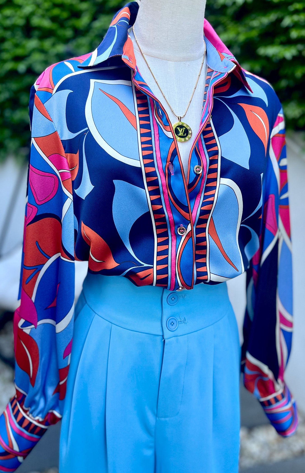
Please tell me the depth of the blouse sleeve at pixel (270, 296) as seen from the camera.
Around 1018 mm.

The trouser waistband length?
Around 241 mm.

what depth is the blouse cuff at pixel (281, 411) at
Around 1028 mm.

At what distance from the camera does the trouser waistband appear?
Around 891 mm.

